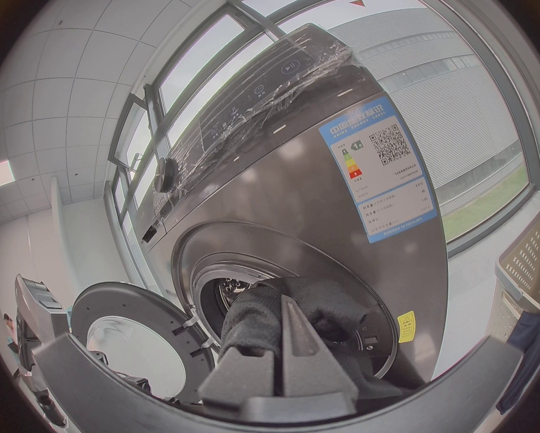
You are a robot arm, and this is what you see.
Q1. How far into the scene is pixel x=230, y=242, counting from the camera? In centimetres, please. A rough figure will do.
A1. 20

Q2. Between pixel x=364, y=112 and pixel x=360, y=276, which is further from where the shot was taken?
A2. pixel x=360, y=276

Q3. So is pixel x=343, y=244 further from the camera than 28 cm, would you say? True or false?
A3. False

Q4. From this vantage point, how far off is pixel x=174, y=121? In centimetres, please. A rough figure will do.
A4. 129

Q5. Depth reading at pixel x=391, y=279? In centimetres, please. A rough figure will do.
A5. 11

Q6. How distant is pixel x=343, y=244 from pixel x=391, y=279? In centimetres, please. A rough figure will do.
A6. 6

Q7. What depth would a depth sensor at the camera report for pixel x=334, y=232? In centimetres, please. A rough figure will do.
A7. 13

